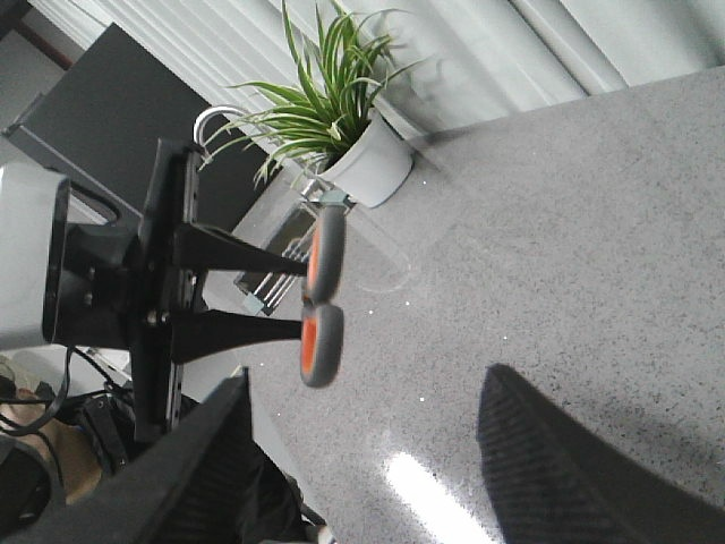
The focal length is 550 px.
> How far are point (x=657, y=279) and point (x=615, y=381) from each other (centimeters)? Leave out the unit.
9.9
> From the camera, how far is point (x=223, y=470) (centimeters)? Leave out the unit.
9.2
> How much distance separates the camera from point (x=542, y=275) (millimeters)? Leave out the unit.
593
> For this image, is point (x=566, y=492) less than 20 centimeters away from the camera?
Yes.
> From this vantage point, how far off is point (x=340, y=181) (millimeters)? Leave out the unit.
1136
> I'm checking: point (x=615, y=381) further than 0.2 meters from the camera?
Yes.
